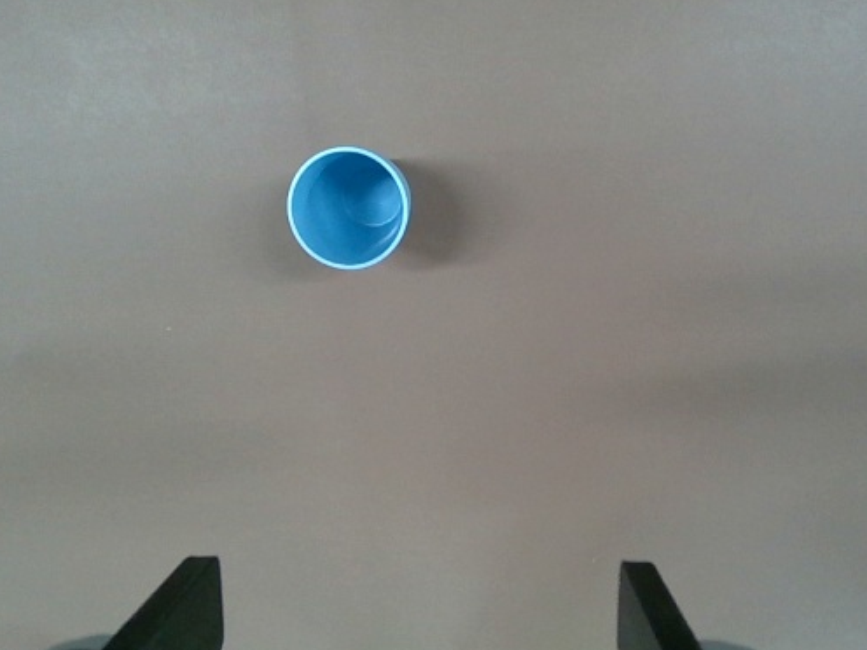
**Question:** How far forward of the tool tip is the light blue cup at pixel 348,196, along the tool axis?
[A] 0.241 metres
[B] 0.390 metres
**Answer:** B

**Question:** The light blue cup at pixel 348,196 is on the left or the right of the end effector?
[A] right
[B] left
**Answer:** B

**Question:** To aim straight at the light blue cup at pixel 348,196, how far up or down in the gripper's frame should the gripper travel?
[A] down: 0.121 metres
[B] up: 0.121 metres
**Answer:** B

